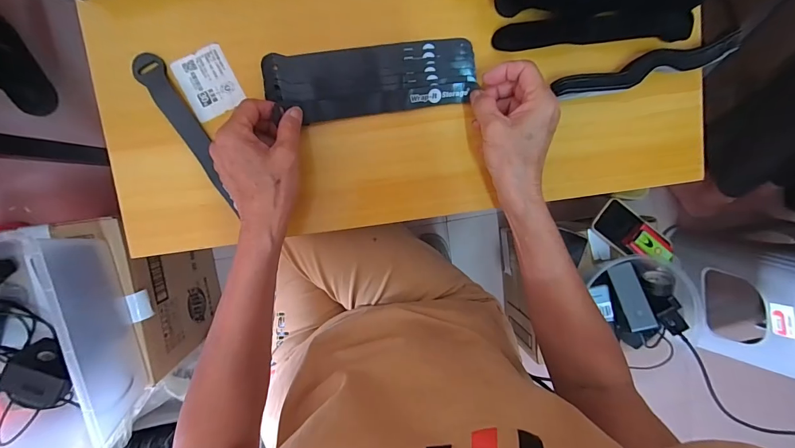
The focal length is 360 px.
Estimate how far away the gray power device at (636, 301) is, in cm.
66.2
